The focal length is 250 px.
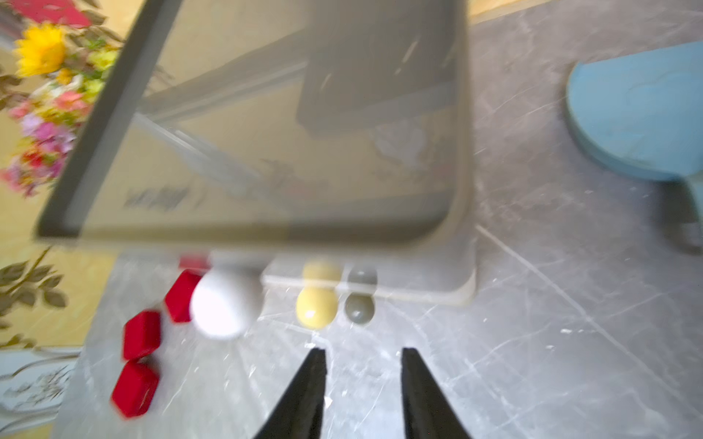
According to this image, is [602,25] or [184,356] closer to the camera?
[602,25]

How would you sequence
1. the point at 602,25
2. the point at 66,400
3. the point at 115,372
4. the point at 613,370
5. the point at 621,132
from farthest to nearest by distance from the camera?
the point at 66,400
the point at 115,372
the point at 602,25
the point at 621,132
the point at 613,370

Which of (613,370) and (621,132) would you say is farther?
(621,132)

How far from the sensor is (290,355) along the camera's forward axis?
0.251 metres

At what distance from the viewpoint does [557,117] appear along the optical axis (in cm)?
21.2

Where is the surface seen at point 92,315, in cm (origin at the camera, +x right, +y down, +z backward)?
(-43.9, 14.6, -40.7)

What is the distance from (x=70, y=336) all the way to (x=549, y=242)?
695 millimetres

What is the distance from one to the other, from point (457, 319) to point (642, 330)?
113 millimetres

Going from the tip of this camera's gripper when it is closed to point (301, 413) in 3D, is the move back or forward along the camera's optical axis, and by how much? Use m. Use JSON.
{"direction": "back", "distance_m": 0.029}

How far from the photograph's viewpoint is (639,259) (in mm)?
171

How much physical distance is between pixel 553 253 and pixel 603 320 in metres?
0.049

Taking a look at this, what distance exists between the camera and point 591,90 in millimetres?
204

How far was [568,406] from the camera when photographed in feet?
0.547

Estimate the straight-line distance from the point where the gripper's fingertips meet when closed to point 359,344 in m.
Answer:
0.144

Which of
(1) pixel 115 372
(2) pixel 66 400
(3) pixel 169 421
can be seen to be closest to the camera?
(3) pixel 169 421

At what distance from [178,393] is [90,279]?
1.003 feet

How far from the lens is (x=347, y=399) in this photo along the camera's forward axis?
0.221m

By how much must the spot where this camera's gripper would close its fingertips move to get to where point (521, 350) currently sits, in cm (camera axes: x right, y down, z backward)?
(12.1, 4.0, -8.8)

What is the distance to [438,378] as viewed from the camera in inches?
7.81

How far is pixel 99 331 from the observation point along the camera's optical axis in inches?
15.31

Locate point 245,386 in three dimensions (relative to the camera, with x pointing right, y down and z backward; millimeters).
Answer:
(-121, 166, -264)

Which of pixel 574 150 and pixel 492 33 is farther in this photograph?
pixel 492 33

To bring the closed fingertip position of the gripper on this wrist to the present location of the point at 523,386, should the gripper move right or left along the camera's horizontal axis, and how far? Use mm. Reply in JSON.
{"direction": "right", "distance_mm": 119}

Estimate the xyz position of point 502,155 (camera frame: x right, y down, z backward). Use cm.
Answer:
(13.0, -5.5, -22.1)

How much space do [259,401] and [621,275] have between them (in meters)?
0.328

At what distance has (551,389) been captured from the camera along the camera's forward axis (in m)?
0.172

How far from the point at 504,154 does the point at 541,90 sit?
0.212 ft
